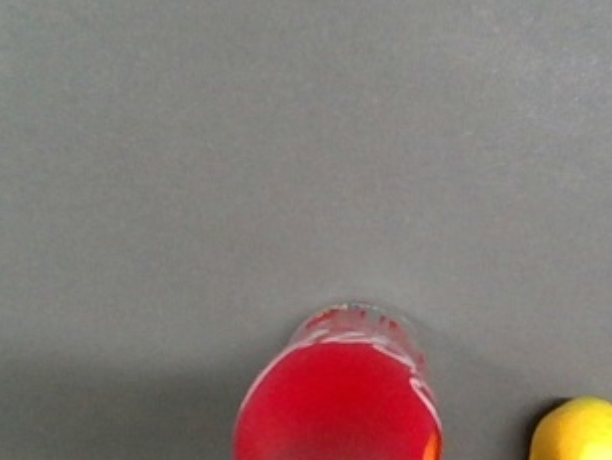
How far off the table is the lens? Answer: 11.6 inches.
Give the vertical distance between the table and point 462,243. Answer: 0.0 inches.
